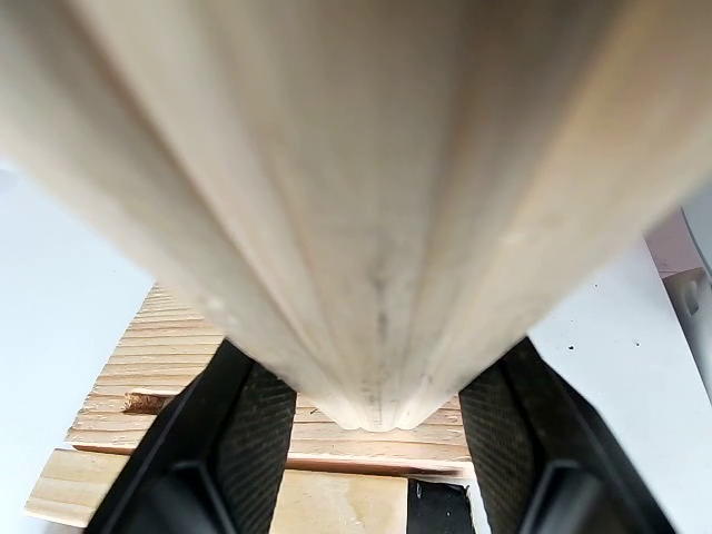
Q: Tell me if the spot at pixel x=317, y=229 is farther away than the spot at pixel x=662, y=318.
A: No.
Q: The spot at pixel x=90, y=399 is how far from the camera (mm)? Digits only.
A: 206
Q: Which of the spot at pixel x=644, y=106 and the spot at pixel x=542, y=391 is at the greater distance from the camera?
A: spot at pixel x=542, y=391
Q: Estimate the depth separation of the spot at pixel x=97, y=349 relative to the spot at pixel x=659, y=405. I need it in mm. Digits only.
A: 88
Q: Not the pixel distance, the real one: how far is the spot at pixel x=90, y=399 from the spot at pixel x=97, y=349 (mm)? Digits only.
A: 70
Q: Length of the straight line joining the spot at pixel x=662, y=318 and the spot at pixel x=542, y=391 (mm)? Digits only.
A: 198
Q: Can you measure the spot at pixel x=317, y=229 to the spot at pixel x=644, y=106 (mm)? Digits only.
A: 35
